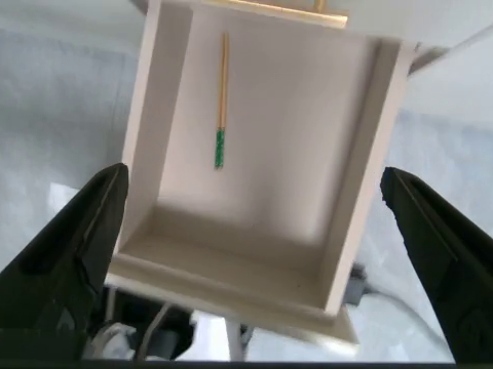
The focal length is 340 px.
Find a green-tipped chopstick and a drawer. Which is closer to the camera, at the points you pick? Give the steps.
Green-tipped chopstick: pixel (223, 103), depth ~ 60.1 cm
Drawer: pixel (244, 297), depth ~ 48.6 cm
Comparison: 48.6 < 60.1
Closer to the camera: drawer
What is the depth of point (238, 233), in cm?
62.2
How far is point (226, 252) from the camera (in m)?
0.632
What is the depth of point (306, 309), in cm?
47.8
